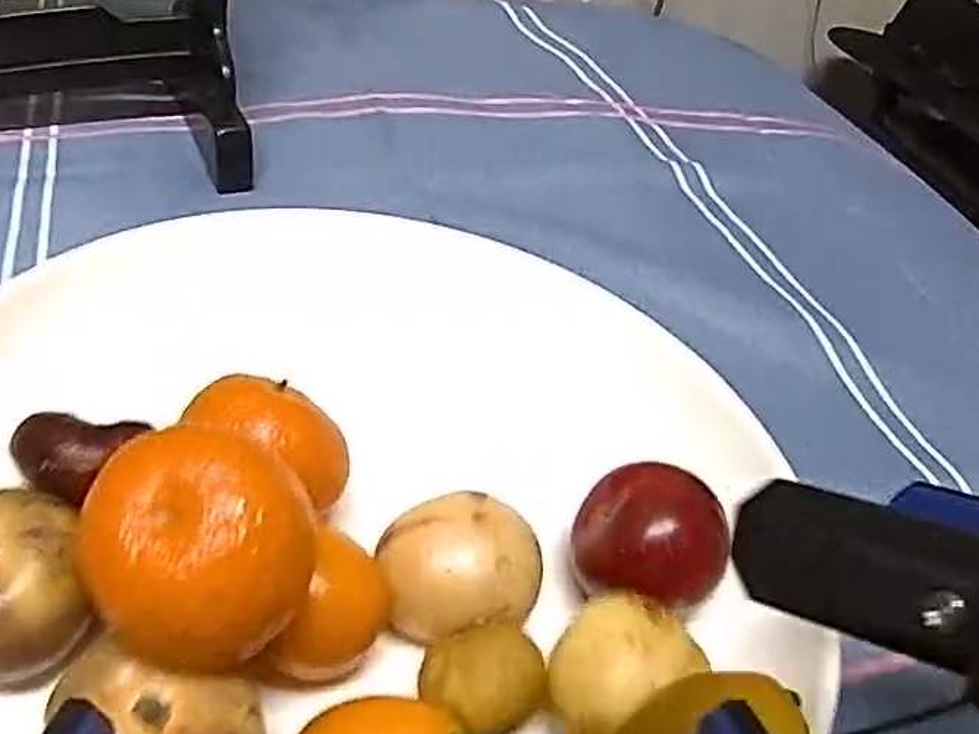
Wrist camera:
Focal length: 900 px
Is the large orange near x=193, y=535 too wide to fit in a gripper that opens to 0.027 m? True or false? True
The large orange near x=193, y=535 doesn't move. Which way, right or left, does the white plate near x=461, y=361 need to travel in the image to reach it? Left
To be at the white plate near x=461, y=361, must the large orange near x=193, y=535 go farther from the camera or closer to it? Farther
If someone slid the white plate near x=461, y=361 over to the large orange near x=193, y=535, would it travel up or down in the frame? Down
